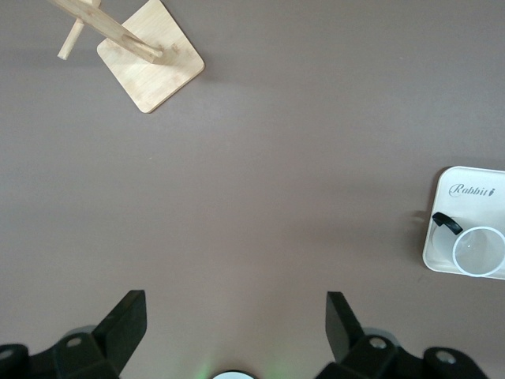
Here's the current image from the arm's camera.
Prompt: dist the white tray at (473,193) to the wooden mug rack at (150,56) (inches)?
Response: 26.9

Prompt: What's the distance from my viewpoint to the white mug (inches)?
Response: 23.7

